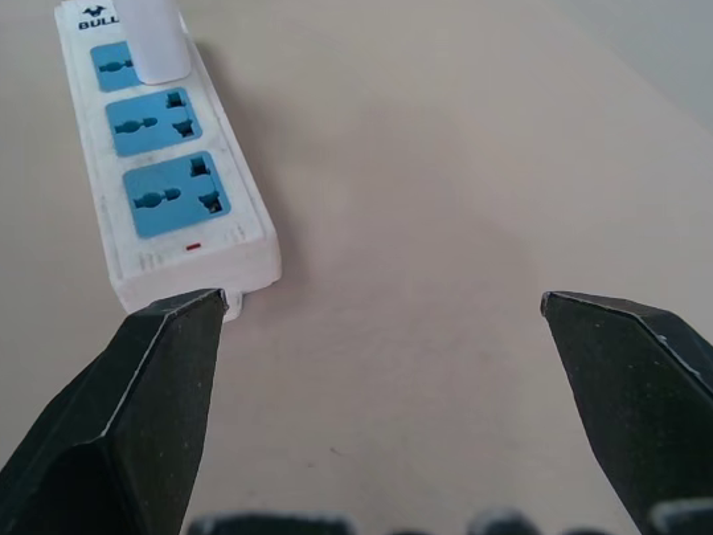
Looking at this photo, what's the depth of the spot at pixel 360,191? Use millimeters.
232 mm
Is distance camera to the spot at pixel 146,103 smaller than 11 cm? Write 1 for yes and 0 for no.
0
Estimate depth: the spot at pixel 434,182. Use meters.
0.238 m
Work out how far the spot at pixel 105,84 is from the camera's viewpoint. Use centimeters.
21.2 cm
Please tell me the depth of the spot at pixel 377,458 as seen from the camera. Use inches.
6.7 in
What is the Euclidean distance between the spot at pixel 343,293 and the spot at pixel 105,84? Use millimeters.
132 mm
